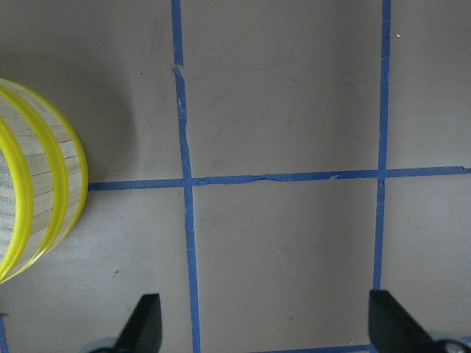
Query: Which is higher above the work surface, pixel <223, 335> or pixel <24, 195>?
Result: pixel <24, 195>
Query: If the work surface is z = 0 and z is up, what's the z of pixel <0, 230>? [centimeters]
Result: 9.2
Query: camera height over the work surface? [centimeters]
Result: 40.4
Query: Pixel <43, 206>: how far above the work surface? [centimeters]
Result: 9.9
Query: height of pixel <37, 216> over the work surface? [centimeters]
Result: 10.9
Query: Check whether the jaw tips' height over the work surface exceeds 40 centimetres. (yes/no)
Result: no
